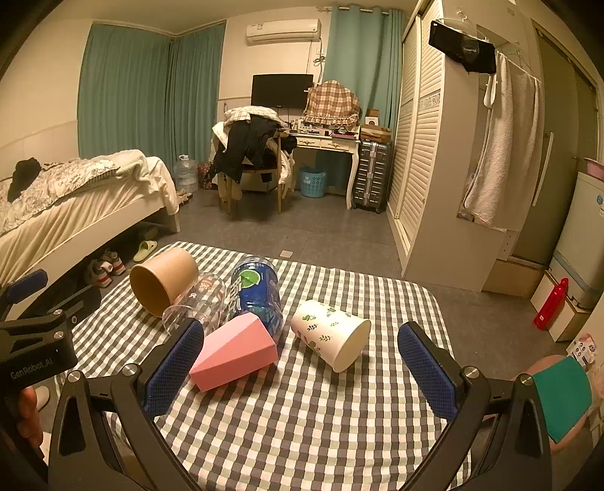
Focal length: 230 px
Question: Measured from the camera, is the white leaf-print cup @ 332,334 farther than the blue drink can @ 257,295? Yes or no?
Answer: no

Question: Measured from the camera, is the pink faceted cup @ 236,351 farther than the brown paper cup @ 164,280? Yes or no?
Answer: no

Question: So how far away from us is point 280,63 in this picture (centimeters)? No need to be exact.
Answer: It's roughly 201 centimeters from the lens.

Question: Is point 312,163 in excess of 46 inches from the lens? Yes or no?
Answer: yes

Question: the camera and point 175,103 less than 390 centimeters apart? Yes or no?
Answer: yes

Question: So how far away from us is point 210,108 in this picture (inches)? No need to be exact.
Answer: It's 99 inches away.

